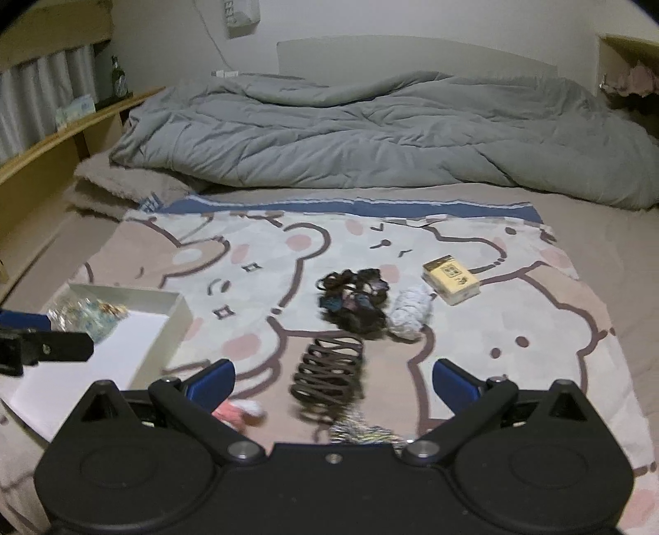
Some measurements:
Which is closer to the camera if you compare the small yellow carton at pixel (451, 280) and the surface at (400, 198)?

The small yellow carton at pixel (451, 280).

distance camera the surface at (512, 192)
A rough figure will do.

64 centimetres.

Distance, the small yellow carton at pixel (451, 280) to the surface at (379, 57)? A rough figure will do.

97 centimetres.

Between the surface at (480, 173) and the surface at (300, 345), which is further from where the shot was taken?

The surface at (480, 173).

Depth of the surface at (570, 244) from the viewer? A rough figure will do.

48 centimetres.

